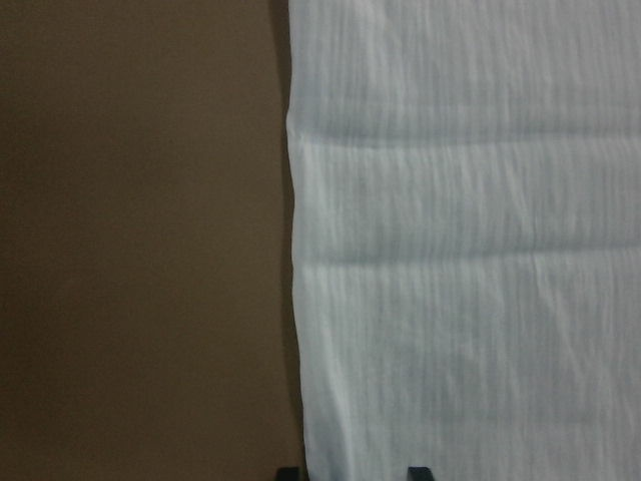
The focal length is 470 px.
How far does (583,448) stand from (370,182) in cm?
11.9

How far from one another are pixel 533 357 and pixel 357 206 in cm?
8.1

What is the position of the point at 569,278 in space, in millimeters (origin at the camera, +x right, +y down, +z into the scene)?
(89, 12, 166)

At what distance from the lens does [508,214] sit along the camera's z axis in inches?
6.57

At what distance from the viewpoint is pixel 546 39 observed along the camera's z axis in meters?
0.174

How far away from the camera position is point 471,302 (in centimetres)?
16.3

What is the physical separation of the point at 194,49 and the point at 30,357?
0.118m

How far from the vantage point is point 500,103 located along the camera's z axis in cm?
17.0

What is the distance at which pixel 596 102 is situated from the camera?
0.569 ft

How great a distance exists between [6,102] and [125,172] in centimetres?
4.8

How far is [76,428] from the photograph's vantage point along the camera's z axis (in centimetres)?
15.1

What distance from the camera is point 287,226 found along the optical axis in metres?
0.162

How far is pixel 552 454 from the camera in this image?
0.161 meters

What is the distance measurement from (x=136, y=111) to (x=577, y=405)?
0.607 feet

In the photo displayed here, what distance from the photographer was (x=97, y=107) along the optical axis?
161 millimetres

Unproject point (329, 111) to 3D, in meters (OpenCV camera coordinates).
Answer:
(0.003, -0.046, 0.165)

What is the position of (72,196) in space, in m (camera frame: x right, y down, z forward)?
(-0.084, -0.016, 0.158)

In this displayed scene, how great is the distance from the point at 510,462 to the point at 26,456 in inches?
6.30
